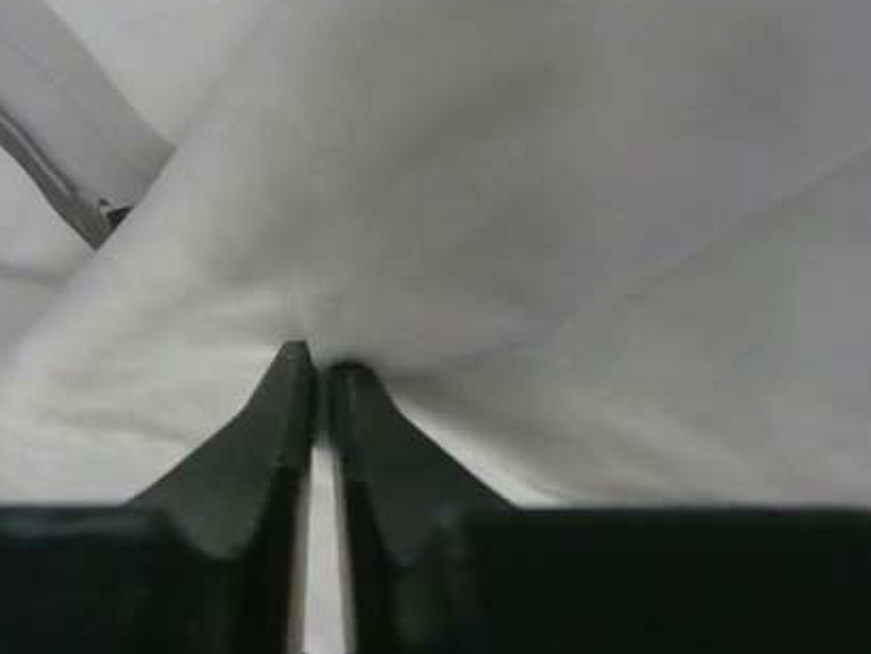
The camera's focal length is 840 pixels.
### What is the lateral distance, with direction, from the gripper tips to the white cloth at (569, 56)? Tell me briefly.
Laterally, the white cloth at (569, 56) lies away from the gripper tips by 0.033 m right.

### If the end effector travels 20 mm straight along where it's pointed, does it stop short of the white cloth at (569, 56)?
No.

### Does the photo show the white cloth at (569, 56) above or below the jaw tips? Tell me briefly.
The white cloth at (569, 56) appears above the jaw tips in the photo.

